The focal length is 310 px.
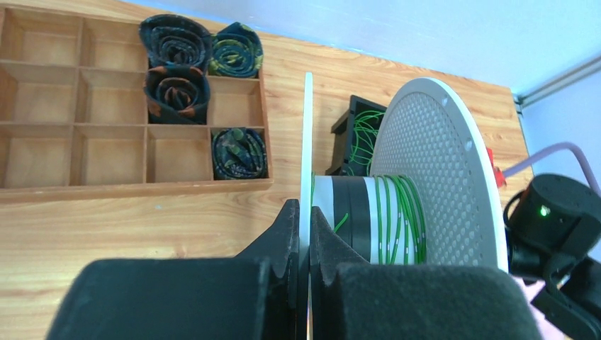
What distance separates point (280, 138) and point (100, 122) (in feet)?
0.864

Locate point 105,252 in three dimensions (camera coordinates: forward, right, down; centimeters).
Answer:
(39.8, -26.3, 10.5)

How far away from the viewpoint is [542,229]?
0.297 meters

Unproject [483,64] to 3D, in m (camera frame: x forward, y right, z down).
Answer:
(0.712, 0.418, -0.255)

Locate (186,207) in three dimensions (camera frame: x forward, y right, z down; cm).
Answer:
(44.8, -17.6, 5.1)

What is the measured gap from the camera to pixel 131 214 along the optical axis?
16.58 inches

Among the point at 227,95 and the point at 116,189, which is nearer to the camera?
the point at 116,189

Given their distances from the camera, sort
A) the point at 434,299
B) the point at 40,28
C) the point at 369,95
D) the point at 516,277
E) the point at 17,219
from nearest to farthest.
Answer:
the point at 434,299
the point at 516,277
the point at 17,219
the point at 40,28
the point at 369,95

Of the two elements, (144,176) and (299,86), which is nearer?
(144,176)

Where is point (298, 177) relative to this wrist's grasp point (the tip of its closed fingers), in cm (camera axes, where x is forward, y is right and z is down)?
(37.5, -1.2, -1.1)

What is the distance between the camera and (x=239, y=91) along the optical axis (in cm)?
51.7

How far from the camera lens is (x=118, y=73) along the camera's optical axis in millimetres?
430

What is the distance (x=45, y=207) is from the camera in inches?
15.36

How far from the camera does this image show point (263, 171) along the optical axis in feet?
1.516

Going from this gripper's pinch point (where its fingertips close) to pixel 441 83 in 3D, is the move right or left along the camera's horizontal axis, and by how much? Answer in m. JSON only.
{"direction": "right", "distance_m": 0.064}

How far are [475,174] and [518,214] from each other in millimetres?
266

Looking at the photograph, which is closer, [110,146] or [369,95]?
[110,146]

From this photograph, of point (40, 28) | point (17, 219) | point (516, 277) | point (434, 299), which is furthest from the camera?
point (40, 28)

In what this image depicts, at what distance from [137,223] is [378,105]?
418 millimetres

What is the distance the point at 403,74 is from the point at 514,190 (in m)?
0.368

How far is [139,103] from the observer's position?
464 mm

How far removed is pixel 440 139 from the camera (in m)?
0.138

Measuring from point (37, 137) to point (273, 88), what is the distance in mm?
354

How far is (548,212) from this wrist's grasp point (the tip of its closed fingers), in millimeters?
268

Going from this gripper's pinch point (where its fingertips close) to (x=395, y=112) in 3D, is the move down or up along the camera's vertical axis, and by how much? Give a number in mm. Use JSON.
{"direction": "up", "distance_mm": 58}

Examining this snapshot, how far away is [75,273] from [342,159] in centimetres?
38.9

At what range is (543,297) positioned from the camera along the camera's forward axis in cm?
30.3
